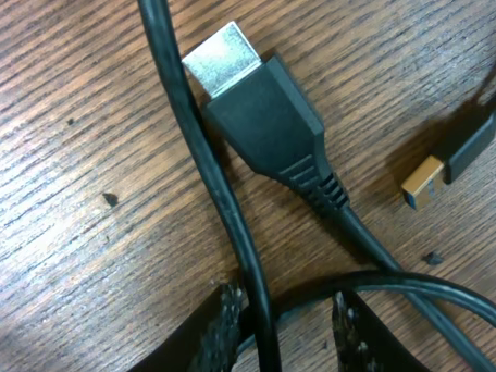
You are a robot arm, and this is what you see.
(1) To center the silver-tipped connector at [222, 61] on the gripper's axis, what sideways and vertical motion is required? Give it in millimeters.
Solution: Shift 14 mm left and 61 mm up.
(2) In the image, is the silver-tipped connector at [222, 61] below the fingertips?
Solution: No.
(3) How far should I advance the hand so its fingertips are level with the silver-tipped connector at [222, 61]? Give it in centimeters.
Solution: Approx. 0.9 cm.
